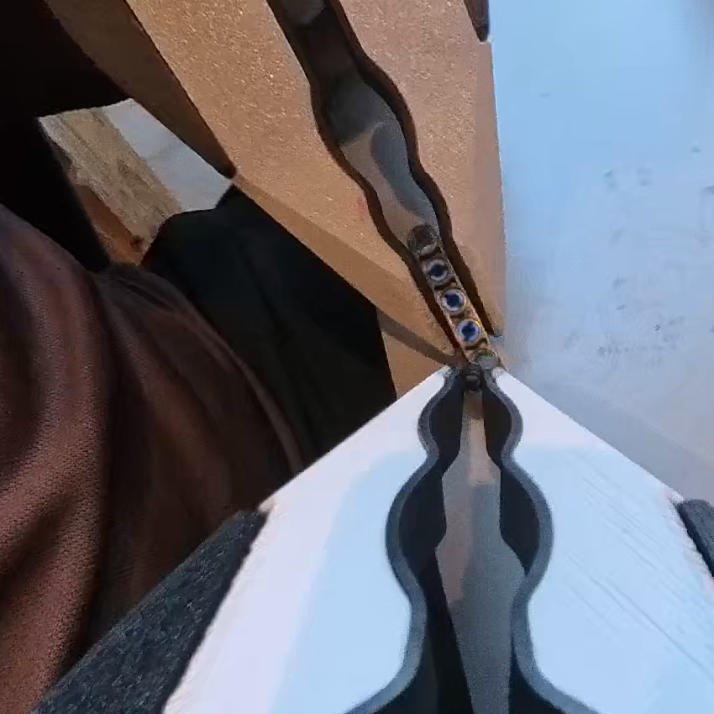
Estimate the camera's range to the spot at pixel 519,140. About 0.22 m.
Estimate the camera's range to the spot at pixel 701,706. About 0.06 m.
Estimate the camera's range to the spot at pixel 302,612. About 0.08 m.
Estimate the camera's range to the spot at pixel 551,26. About 0.24 m.
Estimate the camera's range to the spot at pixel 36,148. About 0.42 m.
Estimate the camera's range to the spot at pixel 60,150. About 0.87 m.
